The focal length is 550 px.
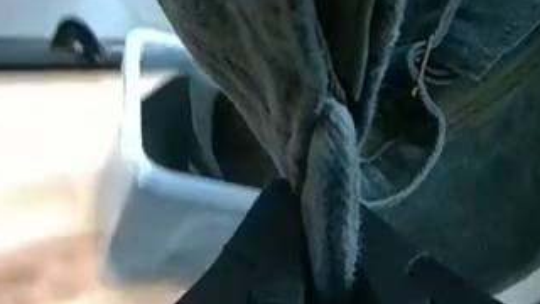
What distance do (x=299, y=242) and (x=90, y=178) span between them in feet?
1.61

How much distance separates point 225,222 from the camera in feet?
1.38

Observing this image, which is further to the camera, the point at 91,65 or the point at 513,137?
the point at 91,65

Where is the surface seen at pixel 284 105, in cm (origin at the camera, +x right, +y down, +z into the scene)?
(0.2, -0.8, 9.5)

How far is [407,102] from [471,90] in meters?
0.02

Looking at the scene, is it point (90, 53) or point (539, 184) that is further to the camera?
point (90, 53)

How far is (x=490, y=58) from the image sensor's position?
146mm

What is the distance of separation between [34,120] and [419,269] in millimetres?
550

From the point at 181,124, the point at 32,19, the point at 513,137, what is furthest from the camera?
the point at 32,19

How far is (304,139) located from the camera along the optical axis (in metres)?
0.09

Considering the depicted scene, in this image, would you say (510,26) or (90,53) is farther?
(90,53)

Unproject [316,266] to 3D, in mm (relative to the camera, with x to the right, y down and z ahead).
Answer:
(7, 17, 83)

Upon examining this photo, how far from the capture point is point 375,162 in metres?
0.15

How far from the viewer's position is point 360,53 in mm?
89

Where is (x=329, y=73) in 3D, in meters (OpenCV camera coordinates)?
(0.010, -0.013, 0.089)

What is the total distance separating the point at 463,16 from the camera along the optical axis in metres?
0.15

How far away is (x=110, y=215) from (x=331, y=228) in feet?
1.42

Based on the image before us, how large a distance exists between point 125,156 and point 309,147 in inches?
12.33

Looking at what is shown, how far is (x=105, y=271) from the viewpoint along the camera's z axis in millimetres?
472

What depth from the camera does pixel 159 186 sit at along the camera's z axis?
378 millimetres

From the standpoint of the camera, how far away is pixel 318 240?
0.277 ft

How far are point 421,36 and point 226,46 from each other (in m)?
0.07

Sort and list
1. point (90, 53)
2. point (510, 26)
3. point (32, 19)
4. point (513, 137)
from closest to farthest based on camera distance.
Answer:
point (510, 26) → point (513, 137) → point (90, 53) → point (32, 19)
